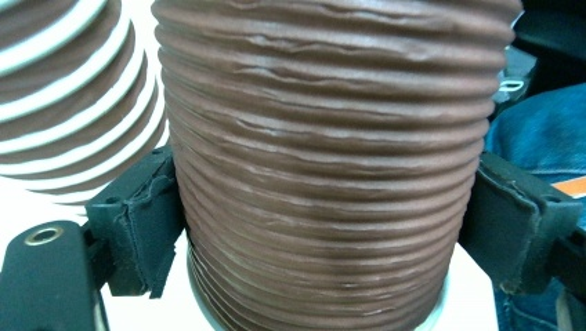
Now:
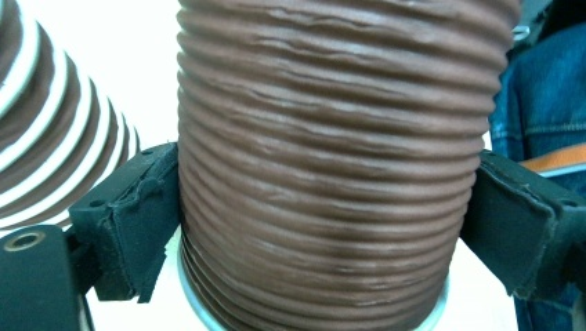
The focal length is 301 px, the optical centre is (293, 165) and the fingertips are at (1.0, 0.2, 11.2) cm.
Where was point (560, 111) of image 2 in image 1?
[531, 158]
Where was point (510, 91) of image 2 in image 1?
[495, 140]
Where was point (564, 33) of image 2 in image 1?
[539, 97]
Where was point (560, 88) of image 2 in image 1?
[531, 141]
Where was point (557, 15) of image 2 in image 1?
[540, 79]
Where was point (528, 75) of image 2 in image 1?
[507, 129]
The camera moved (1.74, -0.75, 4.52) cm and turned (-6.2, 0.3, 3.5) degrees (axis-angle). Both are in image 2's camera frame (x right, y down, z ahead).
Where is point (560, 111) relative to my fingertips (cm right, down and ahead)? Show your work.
Match in image 1: (531, 158)
Lens distortion: small
With the camera's turn undone = (531, 158) rotated by (6.2, -0.3, -3.5) degrees = (529, 111)
Disparity in x = 529 - 560 = -31 px
Pixels from centre = 529 - 293 = 236 px
Depth = (focal length × move right - pixels from centre × move ahead) / disparity = (301 × 1.74 - 236 × 4.52) / (-31) = (523.74 - 1066.72) / (-31) = -542.98 / (-31) = 17.5 cm
Right of the camera ≈ 15.7 cm
Down from the camera ≈ -3.2 cm
Offset = (right, down, depth) - fingertips = (15.7, -3.2, 17.5) - (1.0, 0.2, 11.2) = (14.7, -3.4, 6.3) cm
Between the fingers? no
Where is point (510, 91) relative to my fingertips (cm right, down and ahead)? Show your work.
Match in image 1: (495, 140)
Lens distortion: small
With the camera's turn undone = (495, 140) rotated by (6.2, -0.3, -3.5) degrees = (493, 94)
Disparity in x = 493 - 510 = -17 px
Pixels from centre = 493 - 293 = 200 px
Depth = (focal length × move right - pixels from centre × move ahead) / disparity = (301 × 1.74 - 200 × 4.52) / (-17) = (523.74 - 904) / (-17) = -380.26 / (-17) = 22.4 cm
Right of the camera ≈ 16.4 cm
Down from the camera ≈ -5.6 cm
Offset = (right, down, depth) - fingertips = (16.4, -5.6, 22.4) - (1.0, 0.2, 11.2) = (15.4, -5.8, 11.2) cm
Between the fingers? no
